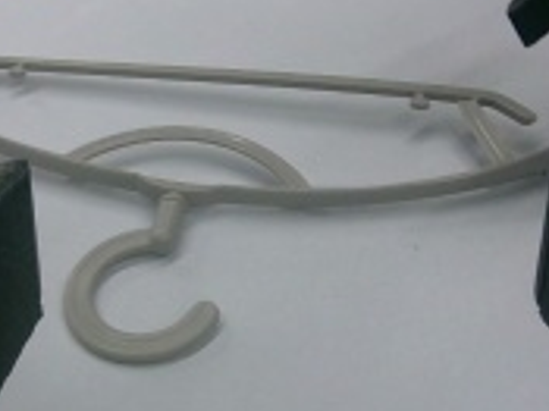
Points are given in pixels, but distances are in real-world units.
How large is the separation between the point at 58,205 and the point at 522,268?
0.685ft

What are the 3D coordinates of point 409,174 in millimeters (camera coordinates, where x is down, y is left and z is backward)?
(-16, -67, -346)

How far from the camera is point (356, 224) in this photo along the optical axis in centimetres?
31.6

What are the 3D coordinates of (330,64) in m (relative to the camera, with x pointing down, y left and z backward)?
(-0.090, -0.035, -0.428)

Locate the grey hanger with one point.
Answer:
(199, 192)

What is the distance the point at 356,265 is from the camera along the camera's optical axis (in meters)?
0.296

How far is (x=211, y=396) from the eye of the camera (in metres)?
0.244

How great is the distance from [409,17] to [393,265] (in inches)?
9.79

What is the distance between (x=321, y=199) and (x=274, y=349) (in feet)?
0.271

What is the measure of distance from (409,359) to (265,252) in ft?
0.246

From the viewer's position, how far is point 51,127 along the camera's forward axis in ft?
1.179

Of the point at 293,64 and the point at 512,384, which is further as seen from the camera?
the point at 293,64

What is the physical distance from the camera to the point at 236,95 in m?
0.394

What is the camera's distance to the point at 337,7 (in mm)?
490

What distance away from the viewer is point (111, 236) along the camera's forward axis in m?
0.299

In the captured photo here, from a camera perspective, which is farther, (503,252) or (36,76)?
(36,76)

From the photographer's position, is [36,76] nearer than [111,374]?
No

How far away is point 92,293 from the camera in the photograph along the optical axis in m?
0.272
